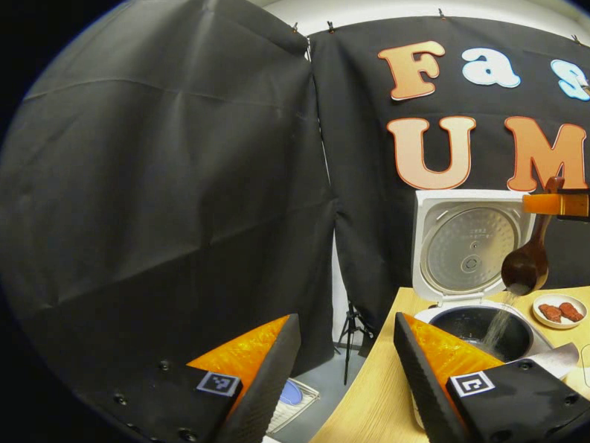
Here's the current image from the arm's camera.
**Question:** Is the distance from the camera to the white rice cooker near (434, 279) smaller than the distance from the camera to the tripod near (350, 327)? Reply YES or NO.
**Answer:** YES.

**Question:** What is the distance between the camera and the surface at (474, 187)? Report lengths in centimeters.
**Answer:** 64.9

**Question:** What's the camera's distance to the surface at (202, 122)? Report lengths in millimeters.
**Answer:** 475

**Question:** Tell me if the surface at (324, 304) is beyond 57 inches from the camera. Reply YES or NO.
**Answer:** NO.

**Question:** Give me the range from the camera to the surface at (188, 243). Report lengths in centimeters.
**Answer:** 45.3

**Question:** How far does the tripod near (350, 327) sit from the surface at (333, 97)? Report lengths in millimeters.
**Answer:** 1327

